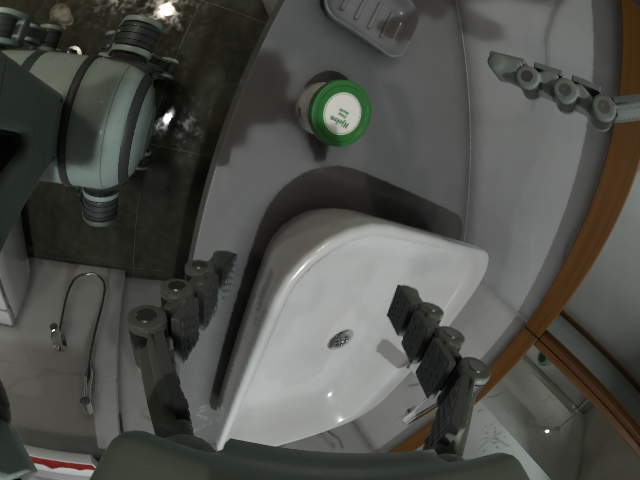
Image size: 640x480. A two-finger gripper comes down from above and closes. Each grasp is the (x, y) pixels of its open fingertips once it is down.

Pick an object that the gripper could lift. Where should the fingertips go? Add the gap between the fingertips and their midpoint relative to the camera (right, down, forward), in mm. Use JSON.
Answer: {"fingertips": [[317, 148], [337, 71]], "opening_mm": 90, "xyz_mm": [8, -140, 264]}

